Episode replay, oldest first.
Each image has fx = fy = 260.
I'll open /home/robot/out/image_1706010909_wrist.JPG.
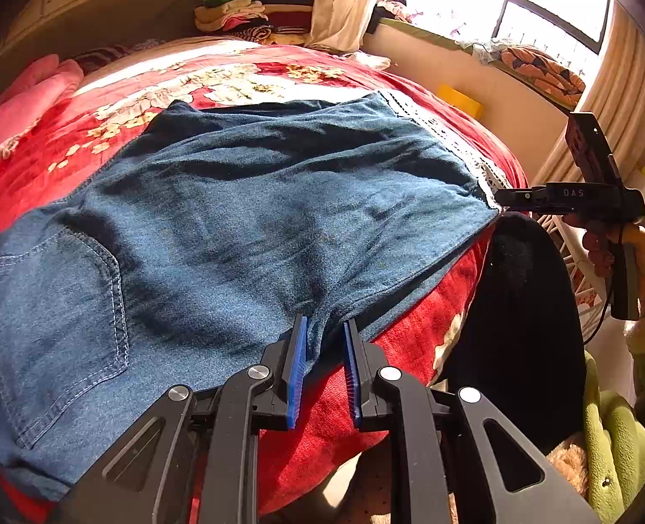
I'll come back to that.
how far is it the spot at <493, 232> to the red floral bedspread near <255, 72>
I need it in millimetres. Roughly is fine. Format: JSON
{"estimate_mm": 444}
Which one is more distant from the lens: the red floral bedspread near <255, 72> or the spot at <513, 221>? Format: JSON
{"estimate": "red floral bedspread near <255, 72>"}
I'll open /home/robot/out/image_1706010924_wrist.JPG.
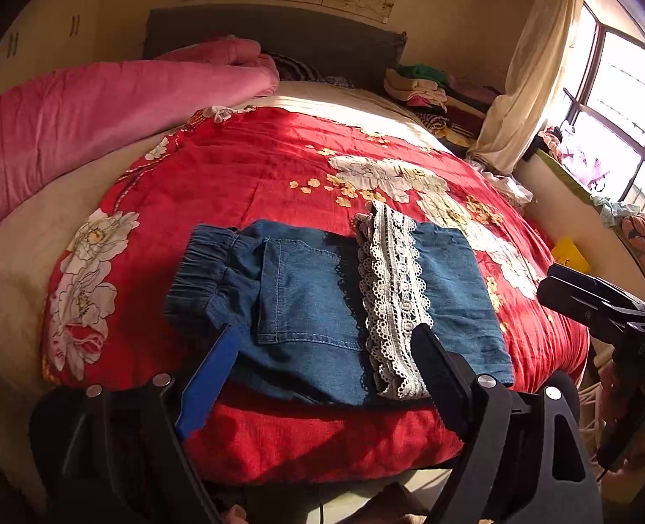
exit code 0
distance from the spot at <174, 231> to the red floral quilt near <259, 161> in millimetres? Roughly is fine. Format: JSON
{"estimate_mm": 194}
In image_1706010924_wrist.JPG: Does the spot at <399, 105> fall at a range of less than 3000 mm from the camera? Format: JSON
{"estimate": true}
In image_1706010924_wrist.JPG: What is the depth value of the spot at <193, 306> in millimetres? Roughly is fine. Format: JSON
{"estimate_mm": 155}
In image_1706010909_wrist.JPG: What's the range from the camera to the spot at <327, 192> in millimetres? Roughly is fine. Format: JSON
{"estimate_mm": 159}
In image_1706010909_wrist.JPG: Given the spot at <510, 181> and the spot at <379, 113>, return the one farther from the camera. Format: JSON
{"estimate": "spot at <510, 181>"}
